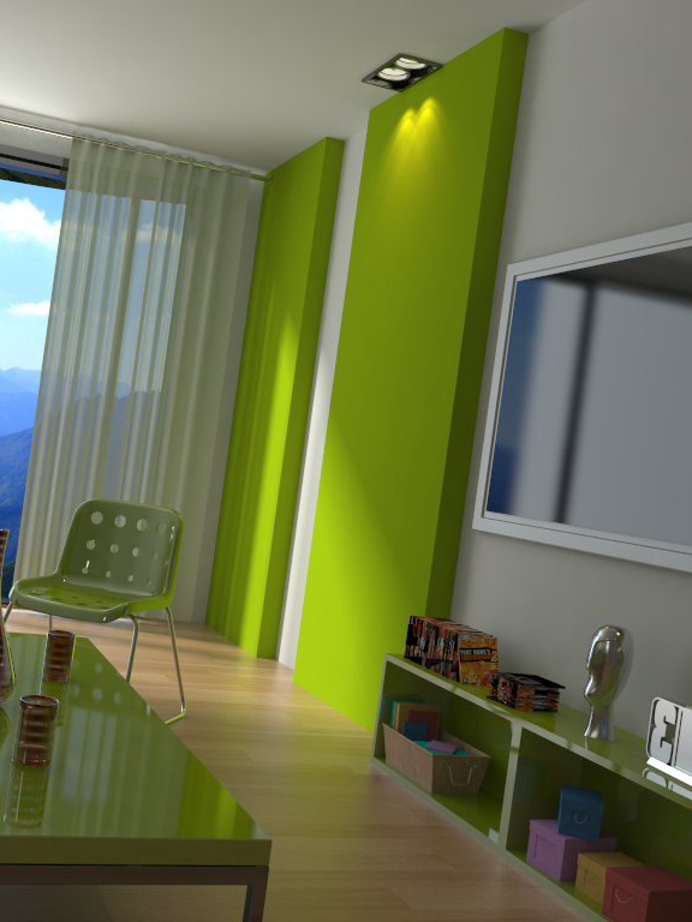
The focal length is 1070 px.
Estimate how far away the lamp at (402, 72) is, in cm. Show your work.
Endpoints: (362, 81), (441, 65)
Physical span ≈ 33.2 cm
Apparent span = √((441 − 362)² + (81 − 65)²) = 81 px
Distance = focal length × physical span ÷ apparent span = 1070 × 33.2 ÷ 81 = 438.6 cm
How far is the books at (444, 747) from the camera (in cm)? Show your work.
Endpoints: (415, 744), (468, 754)
Physical span ≈ 17.5 cm
Apparent span = √((468 − 415)² + (754 − 744)²) = 54 px
Distance = focal length × physical span ÷ apparent span = 1070 × 17.5 ÷ 54 = 346.8 cm
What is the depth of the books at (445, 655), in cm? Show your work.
Endpoints: (407, 635), (498, 665)
Physical span ≈ 31.4 cm
Apparent span = √((498 − 407)² + (665 − 635)²) = 96 px
Distance = focal length × physical span ÷ apparent span = 1070 × 31.4 ÷ 96 = 350.0 cm
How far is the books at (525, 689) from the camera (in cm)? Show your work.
Endpoints: (489, 684), (558, 698)
Physical span ≈ 20.5 cm
Apparent span = √((558 − 489)² + (698 − 684)²) = 70 px
Distance = focal length × physical span ÷ apparent span = 1070 × 20.5 ÷ 70 = 313.4 cm
